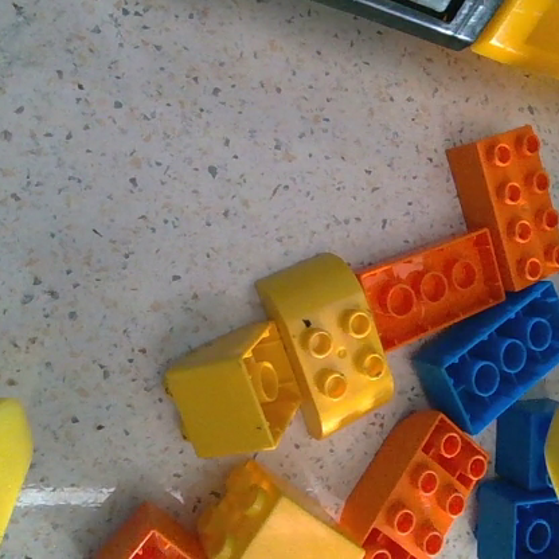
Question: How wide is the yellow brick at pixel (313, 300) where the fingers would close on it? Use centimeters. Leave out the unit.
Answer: 3.2

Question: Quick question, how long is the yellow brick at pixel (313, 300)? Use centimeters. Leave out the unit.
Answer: 6.0

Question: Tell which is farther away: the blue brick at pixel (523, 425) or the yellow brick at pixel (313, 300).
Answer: blue brick

